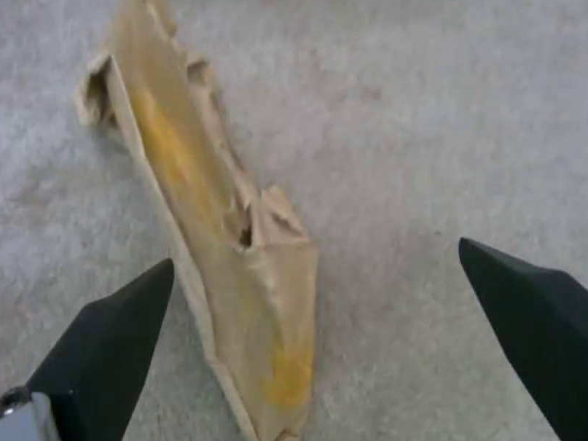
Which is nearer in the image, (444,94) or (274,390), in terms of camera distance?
(274,390)

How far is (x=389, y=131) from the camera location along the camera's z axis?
0.248 m

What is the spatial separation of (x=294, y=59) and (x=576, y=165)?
22.0 cm

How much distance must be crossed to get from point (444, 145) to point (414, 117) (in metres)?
0.025

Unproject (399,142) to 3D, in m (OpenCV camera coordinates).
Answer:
(0.072, -0.040, 0.246)

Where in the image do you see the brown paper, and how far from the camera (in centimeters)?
(216,252), 15.4 centimeters

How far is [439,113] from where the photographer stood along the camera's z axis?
26.1cm

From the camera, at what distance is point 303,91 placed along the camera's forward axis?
24.5 centimetres

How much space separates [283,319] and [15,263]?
141 millimetres

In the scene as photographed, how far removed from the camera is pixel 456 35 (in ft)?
0.952

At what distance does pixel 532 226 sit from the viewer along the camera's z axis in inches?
9.66

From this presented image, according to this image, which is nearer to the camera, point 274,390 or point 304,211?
point 274,390

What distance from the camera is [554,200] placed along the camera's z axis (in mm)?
255

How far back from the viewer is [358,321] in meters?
0.203

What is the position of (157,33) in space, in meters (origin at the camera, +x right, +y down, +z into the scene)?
(-0.062, -0.064, 0.162)

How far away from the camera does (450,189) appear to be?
242 mm

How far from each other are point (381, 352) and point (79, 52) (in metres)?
0.229

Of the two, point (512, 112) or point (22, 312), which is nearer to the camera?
point (22, 312)
